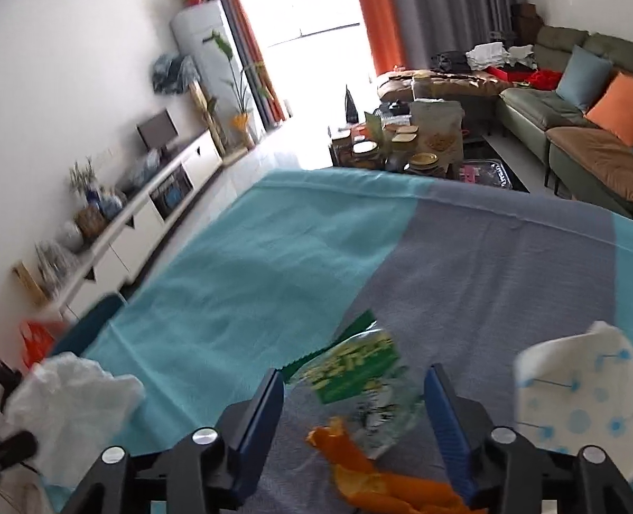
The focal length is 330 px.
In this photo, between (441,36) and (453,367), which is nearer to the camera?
(453,367)

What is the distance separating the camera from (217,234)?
1.095 feet

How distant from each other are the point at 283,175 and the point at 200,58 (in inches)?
123.78

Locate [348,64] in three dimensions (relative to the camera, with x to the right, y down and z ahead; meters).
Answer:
(0.301, -2.238, 3.276)

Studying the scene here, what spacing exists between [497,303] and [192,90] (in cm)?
322.4

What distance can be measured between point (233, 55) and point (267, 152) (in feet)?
3.856

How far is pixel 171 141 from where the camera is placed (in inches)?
100.25

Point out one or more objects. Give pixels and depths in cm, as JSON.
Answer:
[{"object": "dotted white paper cup", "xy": [597, 405], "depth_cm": 8.5}, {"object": "green snack wrapper", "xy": [354, 368], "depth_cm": 14.0}, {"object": "orange peel", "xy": [391, 500], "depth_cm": 10.5}]

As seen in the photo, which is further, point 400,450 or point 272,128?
point 272,128

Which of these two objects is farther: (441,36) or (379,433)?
(441,36)

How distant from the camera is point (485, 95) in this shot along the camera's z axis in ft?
5.809

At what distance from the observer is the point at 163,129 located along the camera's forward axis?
7.935ft

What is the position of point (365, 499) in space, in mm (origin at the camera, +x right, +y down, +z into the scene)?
(19, 103, 109)

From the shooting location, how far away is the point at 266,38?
313.0 cm

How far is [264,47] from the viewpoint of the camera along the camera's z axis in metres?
3.142

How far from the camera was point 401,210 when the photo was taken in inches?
10.84

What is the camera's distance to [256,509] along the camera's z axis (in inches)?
4.92

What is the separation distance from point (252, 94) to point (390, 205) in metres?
3.484
